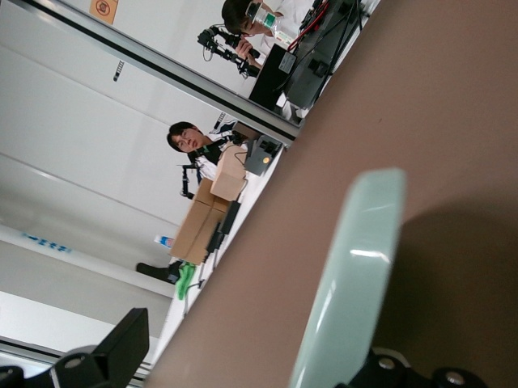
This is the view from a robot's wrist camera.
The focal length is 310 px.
tool-frame planar TCP move to the green plate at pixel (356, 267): 5.2 centimeters to the right / 3.3 centimeters up
